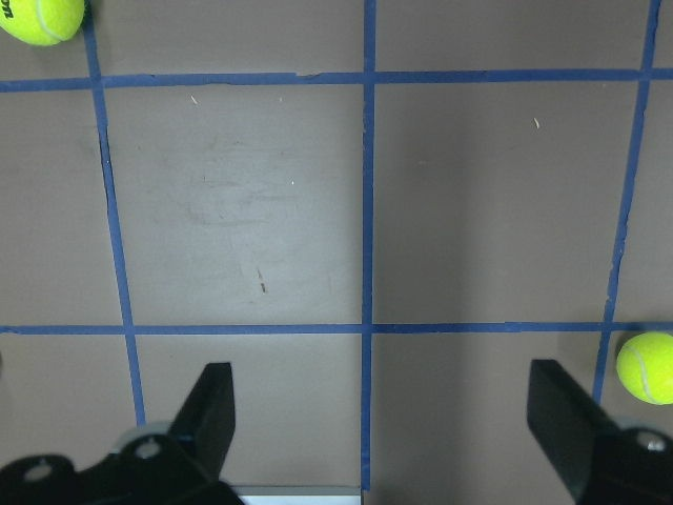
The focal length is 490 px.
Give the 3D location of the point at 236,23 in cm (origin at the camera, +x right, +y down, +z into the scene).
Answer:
(-9.3, -19.3, 41.8)

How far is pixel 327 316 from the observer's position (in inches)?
19.45

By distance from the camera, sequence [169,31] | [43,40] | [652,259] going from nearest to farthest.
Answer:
[43,40] < [169,31] < [652,259]

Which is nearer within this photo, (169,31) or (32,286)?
(169,31)

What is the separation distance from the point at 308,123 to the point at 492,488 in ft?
1.458

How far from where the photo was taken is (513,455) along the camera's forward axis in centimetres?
54.0

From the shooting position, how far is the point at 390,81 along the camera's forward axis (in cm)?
43.1

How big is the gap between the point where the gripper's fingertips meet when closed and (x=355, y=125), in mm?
320

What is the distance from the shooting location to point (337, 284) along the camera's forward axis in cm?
48.5

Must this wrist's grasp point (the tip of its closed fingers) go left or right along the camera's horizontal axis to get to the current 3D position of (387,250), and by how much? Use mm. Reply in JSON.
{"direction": "right", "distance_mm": 29}

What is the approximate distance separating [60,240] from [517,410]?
49.5cm

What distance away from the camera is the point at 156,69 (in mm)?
429

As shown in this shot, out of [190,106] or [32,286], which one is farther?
[32,286]

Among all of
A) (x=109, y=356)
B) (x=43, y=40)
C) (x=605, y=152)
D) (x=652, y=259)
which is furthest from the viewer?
(x=109, y=356)

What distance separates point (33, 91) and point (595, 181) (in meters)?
0.514

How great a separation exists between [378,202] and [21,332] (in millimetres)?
386

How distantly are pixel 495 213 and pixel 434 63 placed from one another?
0.147 m

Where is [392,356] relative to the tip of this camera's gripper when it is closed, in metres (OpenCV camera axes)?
(0.037, 0.070, 0.347)

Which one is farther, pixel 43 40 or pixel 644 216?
pixel 644 216

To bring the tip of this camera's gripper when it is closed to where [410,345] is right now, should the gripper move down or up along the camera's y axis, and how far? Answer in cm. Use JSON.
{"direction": "down", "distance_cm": 5.8}

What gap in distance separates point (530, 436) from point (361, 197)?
32.1 centimetres

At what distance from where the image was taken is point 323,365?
51.0 centimetres

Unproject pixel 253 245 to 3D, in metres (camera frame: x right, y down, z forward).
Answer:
(-0.088, -0.005, 0.474)

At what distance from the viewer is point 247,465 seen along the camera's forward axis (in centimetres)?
54.6

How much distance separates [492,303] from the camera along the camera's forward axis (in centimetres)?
48.9

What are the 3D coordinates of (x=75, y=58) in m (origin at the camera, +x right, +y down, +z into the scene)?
(-0.235, -0.167, 0.426)

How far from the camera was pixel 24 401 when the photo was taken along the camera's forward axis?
525 mm
